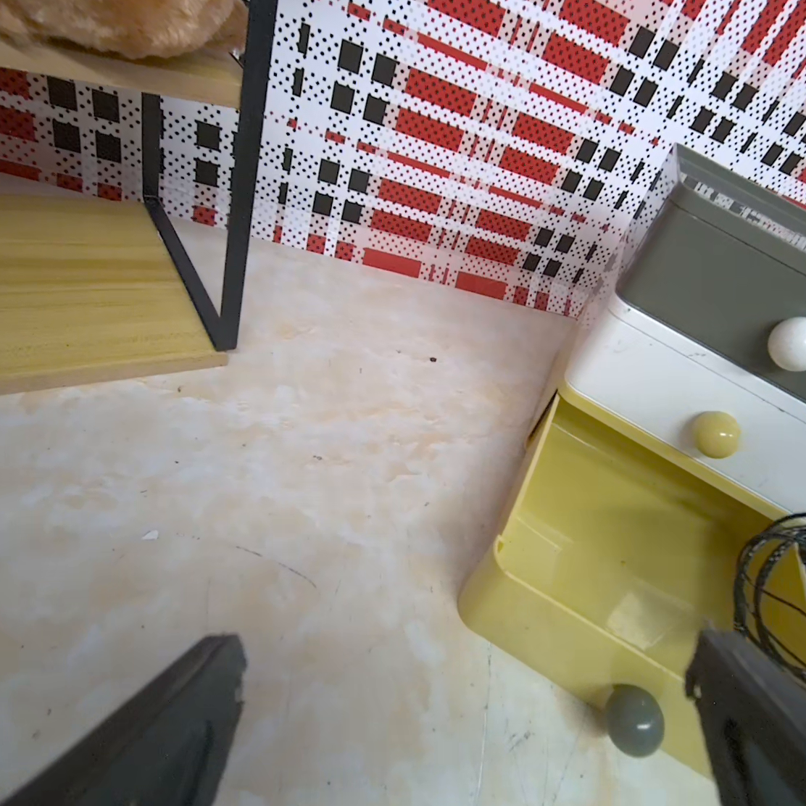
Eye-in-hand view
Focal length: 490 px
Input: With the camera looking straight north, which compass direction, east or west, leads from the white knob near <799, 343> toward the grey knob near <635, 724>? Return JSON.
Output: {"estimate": "west"}
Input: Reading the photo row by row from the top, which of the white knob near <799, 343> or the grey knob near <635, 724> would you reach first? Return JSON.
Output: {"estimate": "the white knob"}
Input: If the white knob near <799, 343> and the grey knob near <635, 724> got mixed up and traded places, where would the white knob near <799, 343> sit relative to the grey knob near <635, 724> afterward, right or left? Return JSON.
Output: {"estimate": "left"}
